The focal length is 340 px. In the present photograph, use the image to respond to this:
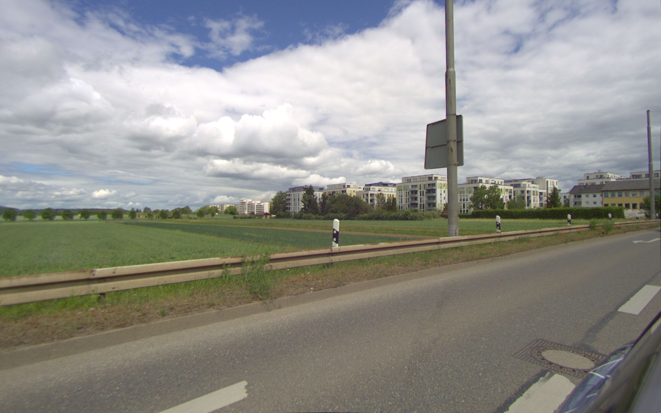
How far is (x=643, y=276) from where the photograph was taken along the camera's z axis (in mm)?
7685

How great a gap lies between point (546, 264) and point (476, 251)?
1.71 meters

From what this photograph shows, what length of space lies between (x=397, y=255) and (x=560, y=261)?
5.18m

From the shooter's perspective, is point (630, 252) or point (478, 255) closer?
point (478, 255)

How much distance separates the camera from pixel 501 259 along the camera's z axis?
9.57 meters

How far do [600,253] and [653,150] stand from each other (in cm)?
2984

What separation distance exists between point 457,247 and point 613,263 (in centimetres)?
419

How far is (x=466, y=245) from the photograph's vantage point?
999 centimetres

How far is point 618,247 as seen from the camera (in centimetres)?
1306

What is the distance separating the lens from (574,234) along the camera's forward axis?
50.9ft

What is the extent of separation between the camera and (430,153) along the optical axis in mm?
11498

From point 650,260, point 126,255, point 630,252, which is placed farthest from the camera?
point 126,255

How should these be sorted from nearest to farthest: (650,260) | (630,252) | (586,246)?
(650,260) → (630,252) → (586,246)

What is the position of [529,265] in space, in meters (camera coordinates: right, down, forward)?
(5.37, 1.59, 9.03)

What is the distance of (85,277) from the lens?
479 inches

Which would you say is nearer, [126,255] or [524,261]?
[524,261]

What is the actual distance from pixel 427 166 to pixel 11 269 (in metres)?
16.1

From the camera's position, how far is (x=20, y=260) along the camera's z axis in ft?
48.0

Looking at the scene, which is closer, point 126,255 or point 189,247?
point 126,255

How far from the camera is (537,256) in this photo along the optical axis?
10.5 m

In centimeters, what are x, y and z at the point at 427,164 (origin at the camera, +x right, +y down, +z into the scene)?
(343, -124, 1156)

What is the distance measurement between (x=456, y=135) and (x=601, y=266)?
4.96m

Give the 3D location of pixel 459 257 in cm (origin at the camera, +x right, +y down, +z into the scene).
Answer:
(332, 131, 851)
